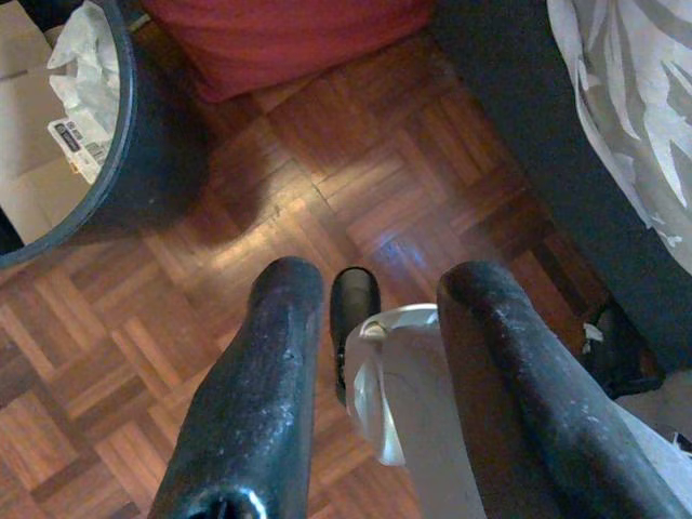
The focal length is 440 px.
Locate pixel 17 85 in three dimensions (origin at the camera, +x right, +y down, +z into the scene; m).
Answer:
(-0.344, -0.180, 0.461)

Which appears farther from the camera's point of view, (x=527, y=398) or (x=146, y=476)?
(x=146, y=476)

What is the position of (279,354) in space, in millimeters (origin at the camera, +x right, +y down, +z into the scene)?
(-10, 15, 67)

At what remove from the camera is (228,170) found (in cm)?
63.6

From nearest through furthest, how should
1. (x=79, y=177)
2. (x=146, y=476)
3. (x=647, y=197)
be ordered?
(x=647, y=197) < (x=79, y=177) < (x=146, y=476)

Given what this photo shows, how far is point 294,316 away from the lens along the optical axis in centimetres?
7.5

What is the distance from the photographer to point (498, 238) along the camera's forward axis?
0.636 metres

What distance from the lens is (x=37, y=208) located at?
0.486 meters

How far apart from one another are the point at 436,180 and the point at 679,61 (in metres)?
0.364

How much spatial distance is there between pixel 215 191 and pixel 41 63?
0.245 m

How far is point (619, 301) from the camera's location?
1.963 ft

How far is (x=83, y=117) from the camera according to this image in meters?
0.473

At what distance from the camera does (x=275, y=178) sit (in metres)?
0.636

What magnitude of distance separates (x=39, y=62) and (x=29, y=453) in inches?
22.25

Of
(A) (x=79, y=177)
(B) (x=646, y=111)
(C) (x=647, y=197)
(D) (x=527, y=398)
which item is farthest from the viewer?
(A) (x=79, y=177)

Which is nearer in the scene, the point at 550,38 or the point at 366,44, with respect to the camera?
the point at 550,38

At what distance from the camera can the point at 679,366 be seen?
56.0 centimetres

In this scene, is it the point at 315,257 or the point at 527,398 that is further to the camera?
the point at 315,257

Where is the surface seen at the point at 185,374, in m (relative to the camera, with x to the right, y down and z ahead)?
(-0.237, 0.177, 0.651)

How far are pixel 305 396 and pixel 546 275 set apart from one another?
647mm

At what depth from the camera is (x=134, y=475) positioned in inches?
25.91

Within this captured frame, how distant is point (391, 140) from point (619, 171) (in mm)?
315

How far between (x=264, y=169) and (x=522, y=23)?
0.379m
